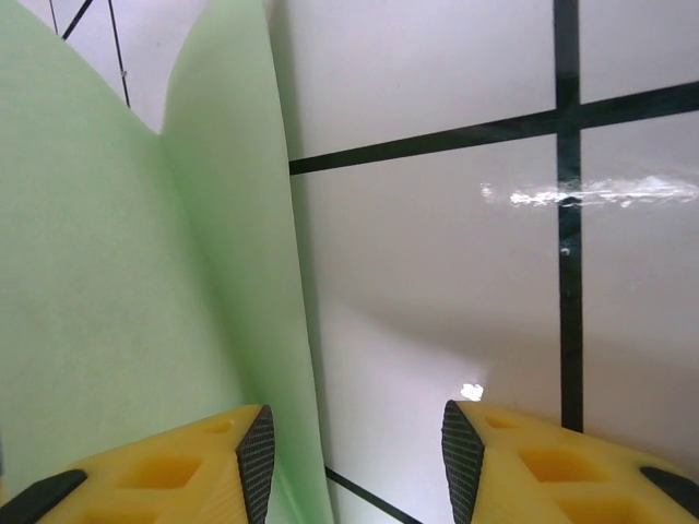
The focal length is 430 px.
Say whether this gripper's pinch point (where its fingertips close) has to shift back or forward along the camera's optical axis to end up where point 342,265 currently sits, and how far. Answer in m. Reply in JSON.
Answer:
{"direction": "forward", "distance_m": 0.026}

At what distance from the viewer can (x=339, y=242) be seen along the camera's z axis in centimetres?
11.8

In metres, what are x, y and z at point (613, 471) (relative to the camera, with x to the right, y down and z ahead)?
(0.038, 0.030, 0.062)

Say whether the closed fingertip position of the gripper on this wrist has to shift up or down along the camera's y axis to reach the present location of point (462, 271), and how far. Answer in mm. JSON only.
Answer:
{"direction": "up", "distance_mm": 33}

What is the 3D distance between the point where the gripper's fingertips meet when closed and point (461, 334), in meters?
0.030

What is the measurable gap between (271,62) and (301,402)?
101 millimetres

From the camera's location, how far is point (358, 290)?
0.116 metres

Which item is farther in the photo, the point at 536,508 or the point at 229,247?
the point at 229,247

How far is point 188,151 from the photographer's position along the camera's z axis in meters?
0.150

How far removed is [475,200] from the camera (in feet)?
0.284

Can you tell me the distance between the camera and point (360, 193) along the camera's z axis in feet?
0.356

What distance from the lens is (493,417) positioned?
0.080 m

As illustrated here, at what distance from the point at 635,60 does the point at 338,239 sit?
0.075 m

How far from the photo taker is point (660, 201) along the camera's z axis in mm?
65

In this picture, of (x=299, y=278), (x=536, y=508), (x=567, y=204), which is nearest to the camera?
(x=536, y=508)

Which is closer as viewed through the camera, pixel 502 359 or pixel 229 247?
pixel 502 359

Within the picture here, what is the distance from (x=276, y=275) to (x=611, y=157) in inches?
3.67

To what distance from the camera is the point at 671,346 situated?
0.067 meters

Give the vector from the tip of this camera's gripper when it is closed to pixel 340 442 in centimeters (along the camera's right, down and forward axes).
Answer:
(-0.5, 2.1, 4.3)

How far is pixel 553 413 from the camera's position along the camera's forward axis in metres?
0.083

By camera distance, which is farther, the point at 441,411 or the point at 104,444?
the point at 104,444

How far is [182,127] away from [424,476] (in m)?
0.134

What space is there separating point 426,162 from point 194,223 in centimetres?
9.6

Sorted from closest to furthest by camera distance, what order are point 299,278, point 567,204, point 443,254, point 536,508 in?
point 536,508 → point 567,204 → point 443,254 → point 299,278

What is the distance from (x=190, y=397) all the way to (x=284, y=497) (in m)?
0.048

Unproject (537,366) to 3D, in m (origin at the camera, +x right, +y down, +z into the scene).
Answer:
(0.037, 0.019, 0.084)

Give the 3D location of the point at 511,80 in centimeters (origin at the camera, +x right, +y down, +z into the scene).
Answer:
(2.9, -3.3, 7.7)
